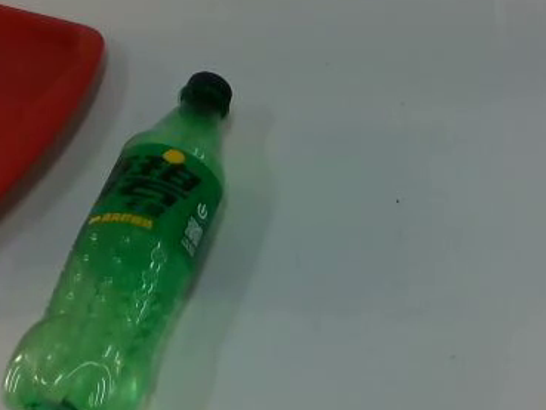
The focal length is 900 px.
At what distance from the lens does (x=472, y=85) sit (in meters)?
0.599

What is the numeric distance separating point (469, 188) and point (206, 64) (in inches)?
8.18

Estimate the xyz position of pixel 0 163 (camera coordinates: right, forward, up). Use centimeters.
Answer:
(-16.2, 54.3, 2.4)

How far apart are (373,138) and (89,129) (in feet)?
0.600

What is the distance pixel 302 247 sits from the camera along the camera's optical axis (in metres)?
0.509

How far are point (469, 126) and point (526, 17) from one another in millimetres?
125

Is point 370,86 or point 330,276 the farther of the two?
point 370,86

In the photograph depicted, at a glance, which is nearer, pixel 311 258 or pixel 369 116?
pixel 311 258

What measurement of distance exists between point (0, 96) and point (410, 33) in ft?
0.929

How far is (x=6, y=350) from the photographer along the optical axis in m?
0.472

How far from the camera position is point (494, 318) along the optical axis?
1.534 ft

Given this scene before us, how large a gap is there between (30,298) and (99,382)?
10.8cm

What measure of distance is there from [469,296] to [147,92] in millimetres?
263

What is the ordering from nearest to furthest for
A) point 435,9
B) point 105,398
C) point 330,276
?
point 105,398 < point 330,276 < point 435,9

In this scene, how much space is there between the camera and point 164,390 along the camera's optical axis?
448 mm

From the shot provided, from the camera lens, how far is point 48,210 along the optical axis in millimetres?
540

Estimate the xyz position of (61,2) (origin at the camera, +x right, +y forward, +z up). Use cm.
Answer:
(-15.8, 69.0, 15.1)

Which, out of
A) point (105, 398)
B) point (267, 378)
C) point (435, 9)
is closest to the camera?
point (105, 398)

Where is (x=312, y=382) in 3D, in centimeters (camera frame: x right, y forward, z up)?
(2.0, 44.7, -8.9)

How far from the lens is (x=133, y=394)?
420 millimetres

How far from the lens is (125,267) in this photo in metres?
0.434

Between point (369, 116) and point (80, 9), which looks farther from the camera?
point (80, 9)

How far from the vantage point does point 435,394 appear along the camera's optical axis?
438mm
